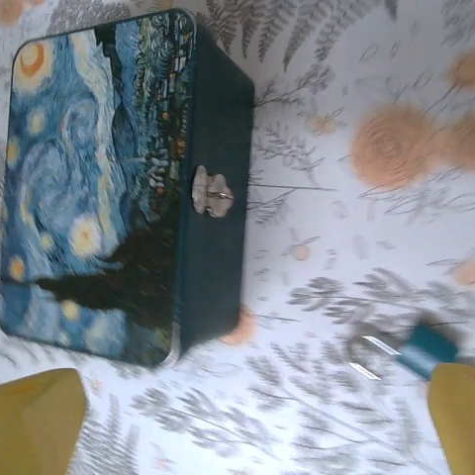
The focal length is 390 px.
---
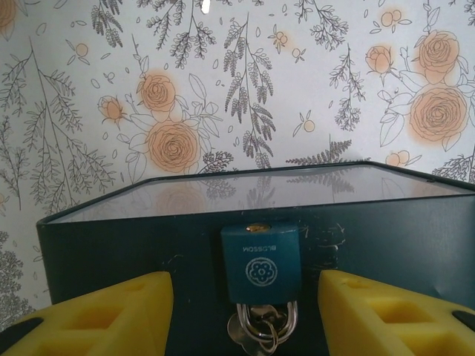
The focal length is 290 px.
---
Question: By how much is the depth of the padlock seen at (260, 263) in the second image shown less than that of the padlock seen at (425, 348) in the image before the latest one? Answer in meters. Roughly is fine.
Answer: 0.11

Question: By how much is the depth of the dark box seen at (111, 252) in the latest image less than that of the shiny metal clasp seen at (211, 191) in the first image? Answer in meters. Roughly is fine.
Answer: 0.10

